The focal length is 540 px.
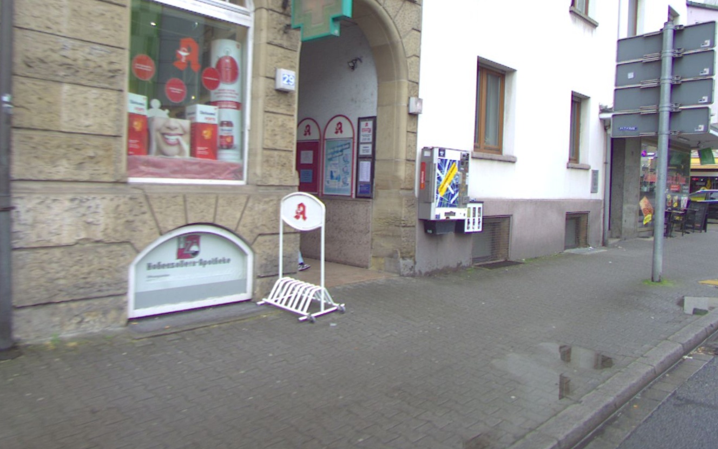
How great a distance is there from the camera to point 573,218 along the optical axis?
12.8 m

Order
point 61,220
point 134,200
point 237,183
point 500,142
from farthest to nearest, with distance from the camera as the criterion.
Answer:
1. point 500,142
2. point 237,183
3. point 134,200
4. point 61,220

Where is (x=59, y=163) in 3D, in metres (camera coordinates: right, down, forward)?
(-2.50, -0.49, 4.23)

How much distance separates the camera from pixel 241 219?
18.6 ft

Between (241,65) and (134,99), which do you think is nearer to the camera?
(134,99)

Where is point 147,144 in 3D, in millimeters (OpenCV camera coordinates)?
(-2179, -782, 5304)

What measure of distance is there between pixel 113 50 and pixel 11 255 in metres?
1.89

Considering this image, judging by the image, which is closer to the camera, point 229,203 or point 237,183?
point 229,203

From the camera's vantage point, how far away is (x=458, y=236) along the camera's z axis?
896 cm

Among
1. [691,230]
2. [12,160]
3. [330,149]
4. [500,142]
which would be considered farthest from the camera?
[691,230]

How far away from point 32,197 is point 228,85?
8.22 ft

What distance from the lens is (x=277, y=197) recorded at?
6027 millimetres

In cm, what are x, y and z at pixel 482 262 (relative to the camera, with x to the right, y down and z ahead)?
(211, 62, 965)

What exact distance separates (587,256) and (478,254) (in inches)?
118

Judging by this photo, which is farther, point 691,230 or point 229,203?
point 691,230

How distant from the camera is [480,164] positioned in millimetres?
9444

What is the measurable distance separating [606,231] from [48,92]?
521 inches

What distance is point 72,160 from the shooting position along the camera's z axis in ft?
14.2

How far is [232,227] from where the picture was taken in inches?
221

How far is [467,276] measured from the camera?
8.45m

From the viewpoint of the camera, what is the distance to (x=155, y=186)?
16.3 feet

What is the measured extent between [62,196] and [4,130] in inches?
27.3

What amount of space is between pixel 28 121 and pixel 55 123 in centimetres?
21
